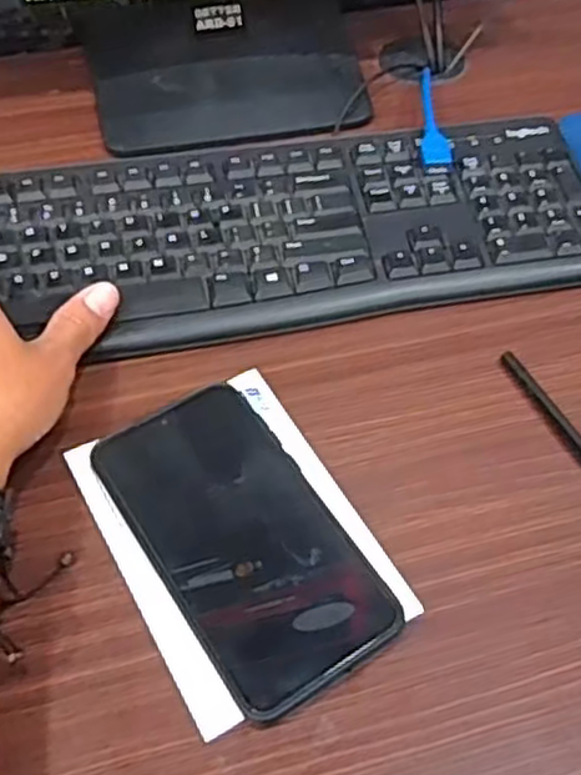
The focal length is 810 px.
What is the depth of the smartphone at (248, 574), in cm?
37.6
